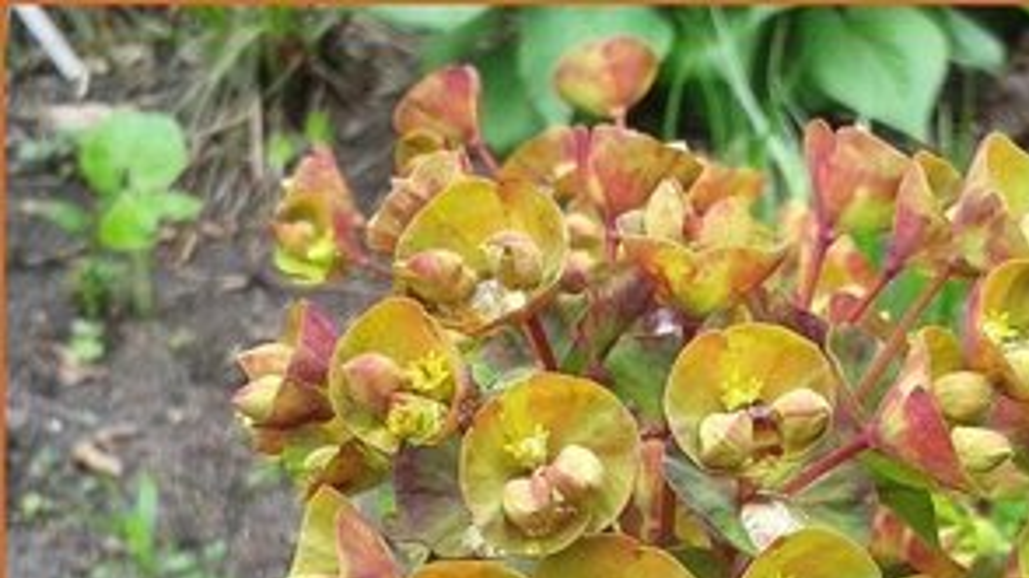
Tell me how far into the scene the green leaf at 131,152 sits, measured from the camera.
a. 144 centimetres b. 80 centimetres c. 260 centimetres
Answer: b. 80 centimetres
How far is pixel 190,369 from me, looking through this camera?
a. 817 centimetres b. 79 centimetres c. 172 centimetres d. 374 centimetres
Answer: b. 79 centimetres
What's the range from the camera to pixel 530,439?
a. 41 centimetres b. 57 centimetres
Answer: a. 41 centimetres
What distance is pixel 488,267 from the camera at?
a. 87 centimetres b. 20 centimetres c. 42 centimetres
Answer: c. 42 centimetres
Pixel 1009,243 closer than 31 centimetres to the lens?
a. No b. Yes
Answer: a. No
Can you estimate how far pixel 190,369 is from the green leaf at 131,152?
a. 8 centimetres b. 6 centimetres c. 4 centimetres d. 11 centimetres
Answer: b. 6 centimetres
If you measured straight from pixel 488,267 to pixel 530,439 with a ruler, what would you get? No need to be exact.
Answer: 3 centimetres
